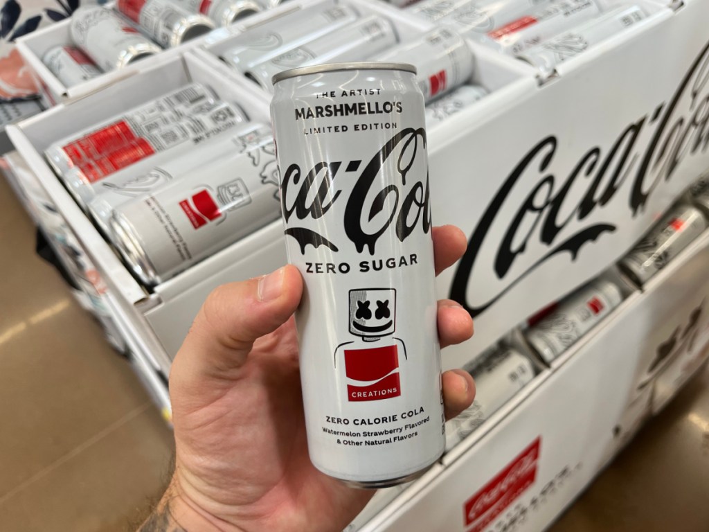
Question: Estimate the distance between the camera and the slim soda can at (363, 268). Roughly is fine.
Answer: 279 millimeters

Question: Tell me the width of the slim soda can at (363, 268) in the real world. Roughly is fine.
Answer: 53 millimeters

Question: Check which is bigger: the can lid at (343, 66) or the slim soda can at (363, 268).
Answer: the slim soda can

